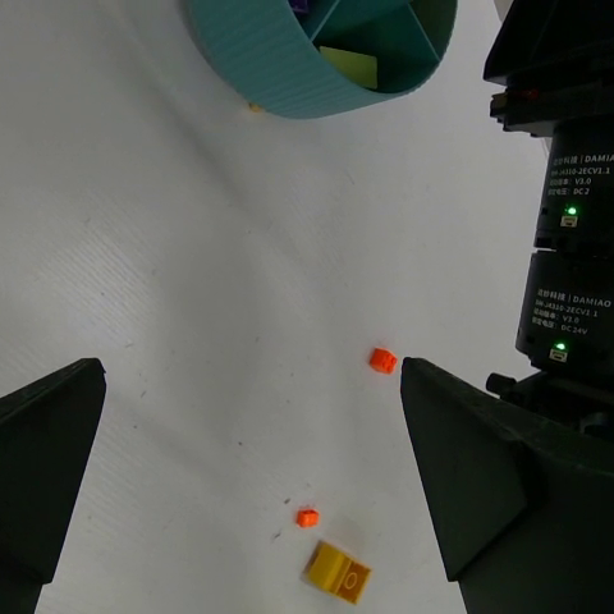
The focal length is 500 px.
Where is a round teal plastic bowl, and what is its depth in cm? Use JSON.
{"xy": [255, 41], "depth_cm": 25.4}
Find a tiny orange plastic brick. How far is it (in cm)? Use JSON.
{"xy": [334, 572], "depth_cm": 39.6}
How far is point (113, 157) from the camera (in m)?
0.276
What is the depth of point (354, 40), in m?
0.300
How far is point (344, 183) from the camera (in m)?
0.385
